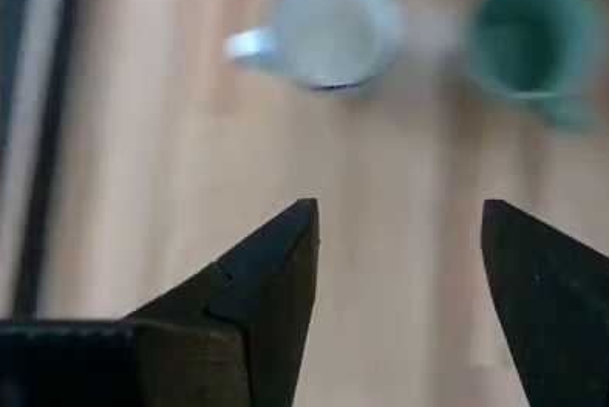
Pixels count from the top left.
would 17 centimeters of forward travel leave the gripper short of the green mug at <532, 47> Yes.
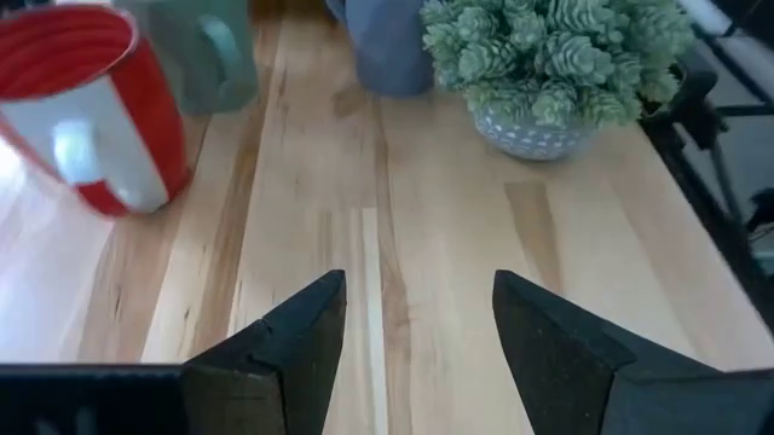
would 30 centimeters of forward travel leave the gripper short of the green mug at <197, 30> No.
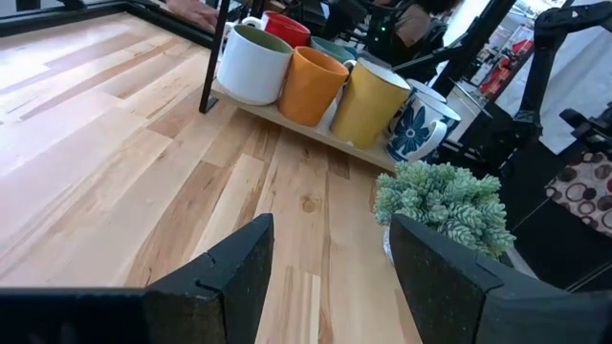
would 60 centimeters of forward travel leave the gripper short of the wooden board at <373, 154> No.
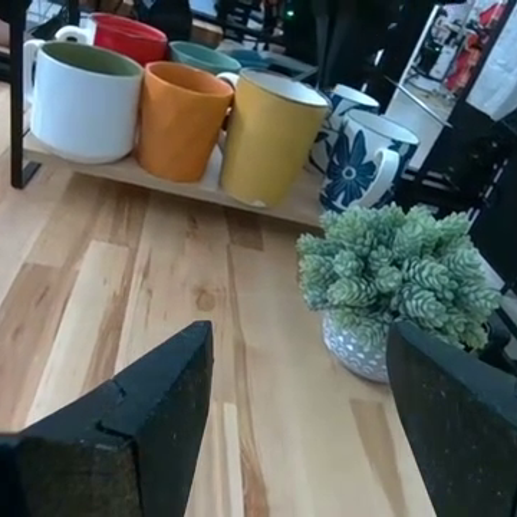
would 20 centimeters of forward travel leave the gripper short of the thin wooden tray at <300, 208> Yes.
